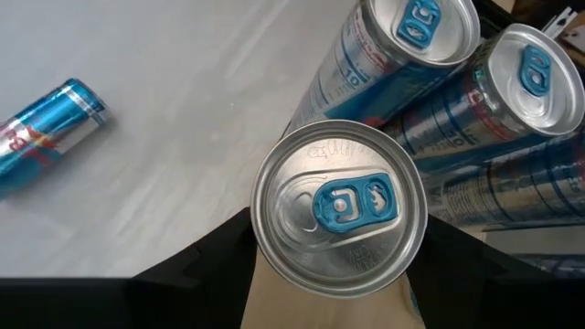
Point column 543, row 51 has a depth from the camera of 13.0 cm.
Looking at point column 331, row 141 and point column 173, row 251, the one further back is point column 173, row 251.
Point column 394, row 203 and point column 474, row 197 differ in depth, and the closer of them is point column 394, row 203.
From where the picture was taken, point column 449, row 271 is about 6.9 cm away.
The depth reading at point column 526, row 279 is 5.6 cm.
